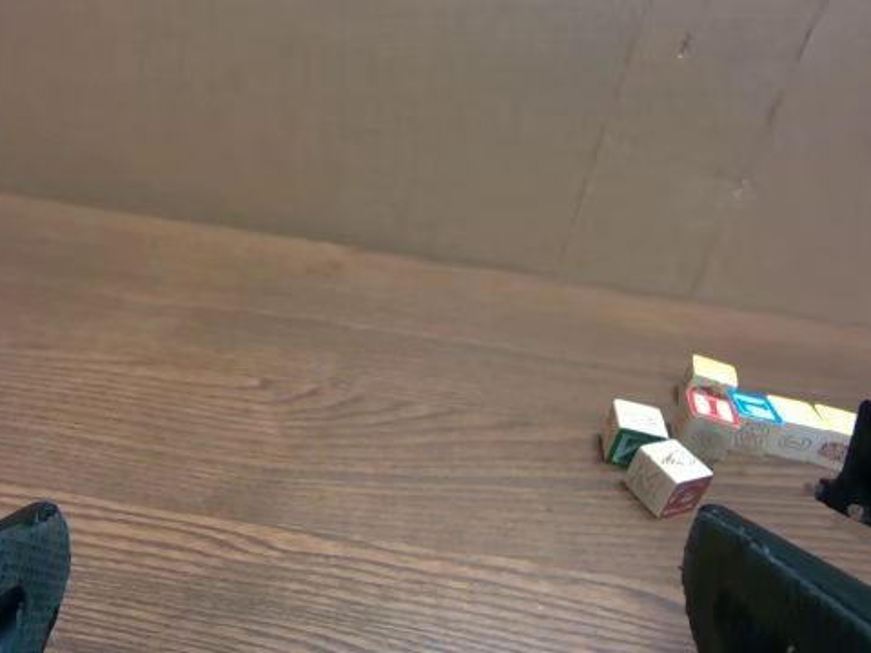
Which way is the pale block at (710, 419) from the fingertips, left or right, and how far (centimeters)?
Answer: Best guess: 22.4cm to the right.
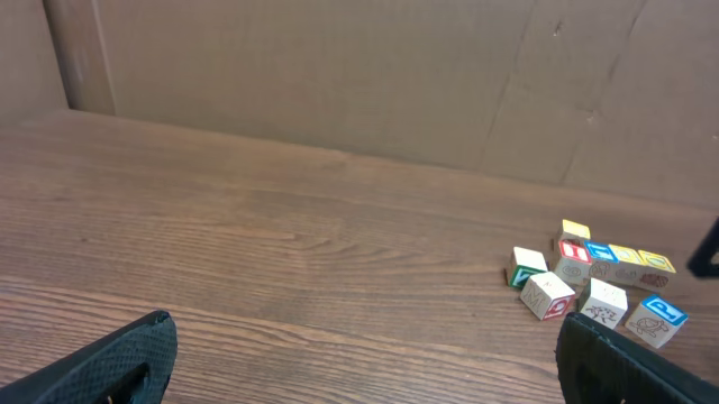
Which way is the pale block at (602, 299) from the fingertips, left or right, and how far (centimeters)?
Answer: Best guess: 22.2cm to the right.
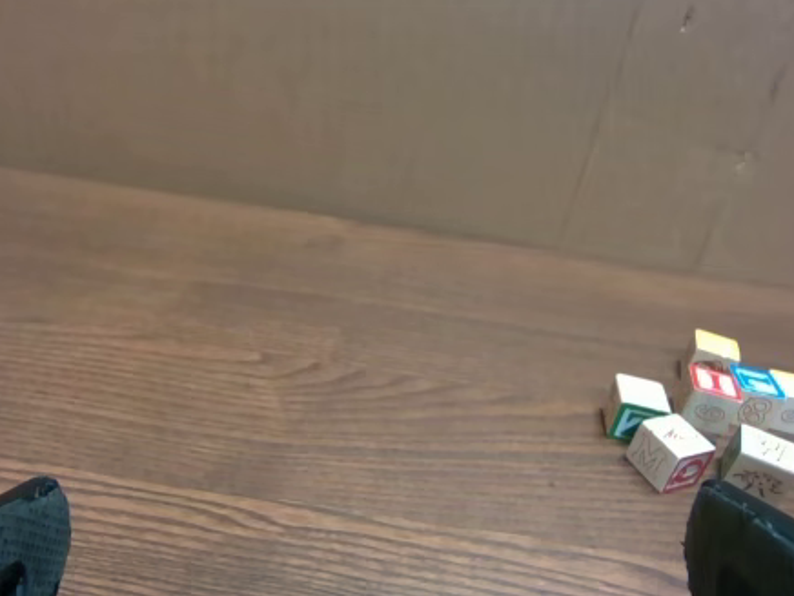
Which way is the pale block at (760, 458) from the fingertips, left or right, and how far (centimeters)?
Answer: Best guess: 22.2cm to the right.
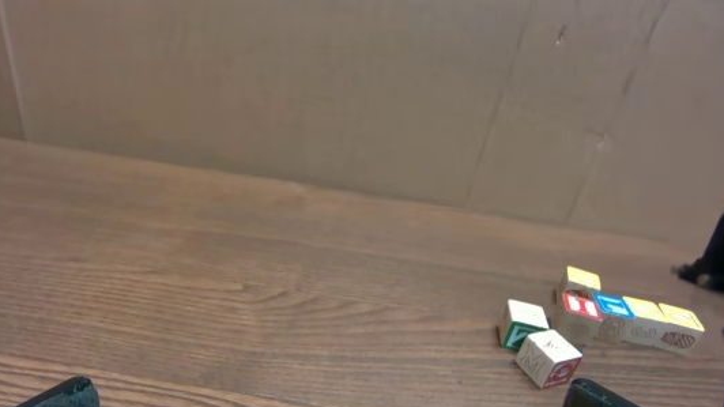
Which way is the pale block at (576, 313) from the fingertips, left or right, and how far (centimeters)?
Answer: Best guess: 22.1cm to the right.
